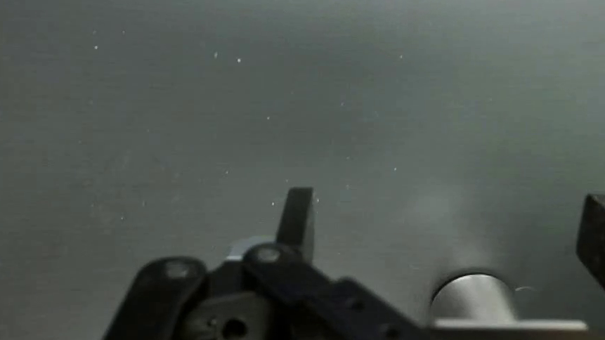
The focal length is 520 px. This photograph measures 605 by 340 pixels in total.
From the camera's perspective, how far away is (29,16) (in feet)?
1.468

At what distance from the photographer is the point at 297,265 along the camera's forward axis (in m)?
0.114

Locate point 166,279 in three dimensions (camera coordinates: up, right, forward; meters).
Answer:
(-0.022, -0.027, 0.108)

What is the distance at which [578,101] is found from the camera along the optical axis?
18.41 inches

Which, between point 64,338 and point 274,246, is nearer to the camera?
point 274,246

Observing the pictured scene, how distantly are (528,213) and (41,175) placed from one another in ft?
1.596

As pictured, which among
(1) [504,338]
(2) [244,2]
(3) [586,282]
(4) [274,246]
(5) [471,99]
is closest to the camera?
(1) [504,338]

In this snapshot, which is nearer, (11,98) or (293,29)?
(293,29)

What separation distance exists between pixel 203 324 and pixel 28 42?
427mm

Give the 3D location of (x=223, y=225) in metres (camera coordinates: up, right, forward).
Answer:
(-0.056, -0.079, 0.541)

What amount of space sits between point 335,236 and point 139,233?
200 millimetres

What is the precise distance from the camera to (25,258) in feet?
1.853

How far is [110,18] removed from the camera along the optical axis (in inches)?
17.56

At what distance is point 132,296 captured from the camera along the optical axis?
0.105 m

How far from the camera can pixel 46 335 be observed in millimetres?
615

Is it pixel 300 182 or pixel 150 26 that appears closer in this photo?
pixel 150 26

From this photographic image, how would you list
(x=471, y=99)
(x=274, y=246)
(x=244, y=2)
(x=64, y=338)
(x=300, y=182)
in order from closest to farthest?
(x=274, y=246), (x=244, y=2), (x=471, y=99), (x=300, y=182), (x=64, y=338)

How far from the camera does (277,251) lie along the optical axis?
0.120 metres

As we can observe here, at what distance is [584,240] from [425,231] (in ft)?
1.279

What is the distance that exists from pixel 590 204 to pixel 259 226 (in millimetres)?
418

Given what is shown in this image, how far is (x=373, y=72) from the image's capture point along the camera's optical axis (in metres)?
0.461

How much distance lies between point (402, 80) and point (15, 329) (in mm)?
502

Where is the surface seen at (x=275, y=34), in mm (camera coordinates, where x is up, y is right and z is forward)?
(118, -23, 448)
